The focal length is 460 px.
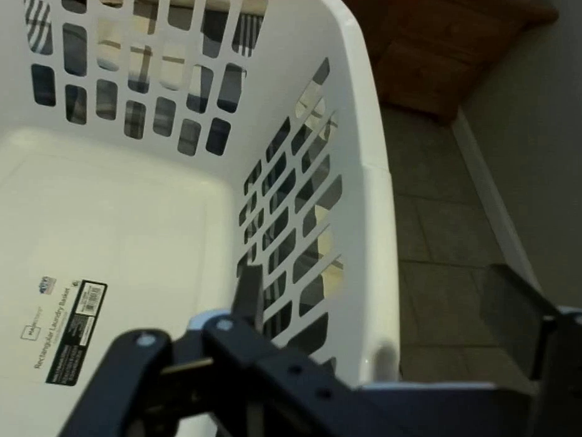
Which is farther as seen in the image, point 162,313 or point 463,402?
point 162,313

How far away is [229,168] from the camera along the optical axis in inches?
21.44

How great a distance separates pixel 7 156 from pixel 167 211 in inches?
6.86

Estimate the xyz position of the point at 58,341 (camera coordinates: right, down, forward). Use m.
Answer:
(-0.206, 0.109, 0.405)

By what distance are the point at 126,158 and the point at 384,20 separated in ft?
5.204

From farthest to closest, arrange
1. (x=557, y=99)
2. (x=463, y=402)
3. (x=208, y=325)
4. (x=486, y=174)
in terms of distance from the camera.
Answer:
1. (x=486, y=174)
2. (x=557, y=99)
3. (x=208, y=325)
4. (x=463, y=402)

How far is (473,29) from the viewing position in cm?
183.6

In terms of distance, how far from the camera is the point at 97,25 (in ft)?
1.452

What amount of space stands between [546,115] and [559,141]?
0.128 m

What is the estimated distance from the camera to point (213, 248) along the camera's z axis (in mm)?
511

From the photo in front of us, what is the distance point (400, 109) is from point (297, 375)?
2.190 m

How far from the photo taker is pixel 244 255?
0.484 m

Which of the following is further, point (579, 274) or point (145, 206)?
point (579, 274)

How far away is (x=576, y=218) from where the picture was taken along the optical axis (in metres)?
1.555

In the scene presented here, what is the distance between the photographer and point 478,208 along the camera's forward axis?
191.8 cm

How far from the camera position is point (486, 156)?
198.9 centimetres

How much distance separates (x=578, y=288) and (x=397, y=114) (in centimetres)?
104.2

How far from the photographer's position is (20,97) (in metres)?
0.490

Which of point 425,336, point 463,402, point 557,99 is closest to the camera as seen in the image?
point 463,402

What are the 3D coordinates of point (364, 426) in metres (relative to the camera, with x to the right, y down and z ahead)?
(0.012, 0.034, 0.075)

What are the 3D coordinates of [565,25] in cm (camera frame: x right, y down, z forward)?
(100.4, -70.5, 168.6)

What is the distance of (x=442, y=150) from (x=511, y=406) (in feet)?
6.952

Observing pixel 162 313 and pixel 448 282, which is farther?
pixel 448 282
